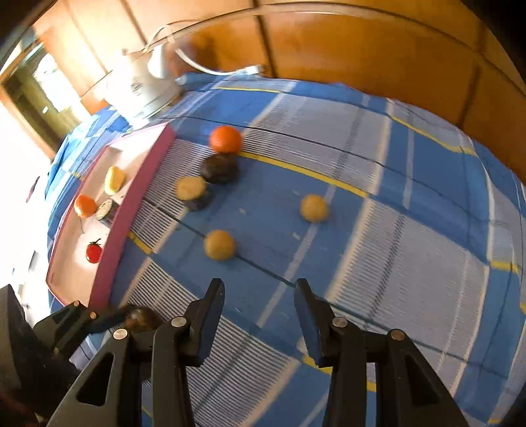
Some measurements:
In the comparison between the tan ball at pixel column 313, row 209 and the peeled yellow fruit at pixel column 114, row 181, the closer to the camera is the tan ball.
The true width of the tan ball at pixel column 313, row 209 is 2.5cm.
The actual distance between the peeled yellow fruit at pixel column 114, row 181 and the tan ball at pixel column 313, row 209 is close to 28.1cm.
